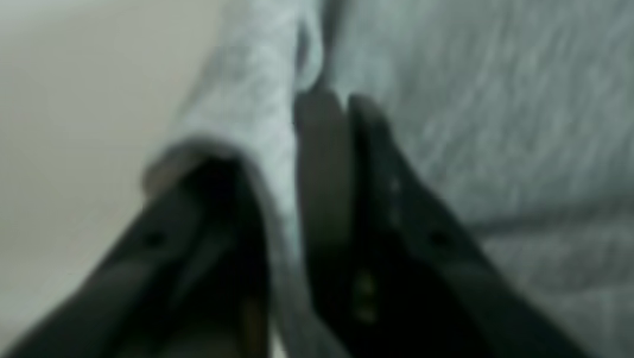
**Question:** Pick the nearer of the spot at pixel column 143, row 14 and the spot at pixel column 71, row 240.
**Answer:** the spot at pixel column 143, row 14

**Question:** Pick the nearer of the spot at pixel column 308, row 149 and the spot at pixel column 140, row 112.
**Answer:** the spot at pixel column 308, row 149

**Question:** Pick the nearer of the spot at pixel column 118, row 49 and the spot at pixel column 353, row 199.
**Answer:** the spot at pixel column 353, row 199

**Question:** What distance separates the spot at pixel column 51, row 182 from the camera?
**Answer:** Roughly 27.0 cm.

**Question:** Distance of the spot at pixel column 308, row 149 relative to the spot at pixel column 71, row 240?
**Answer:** ~20.3 cm

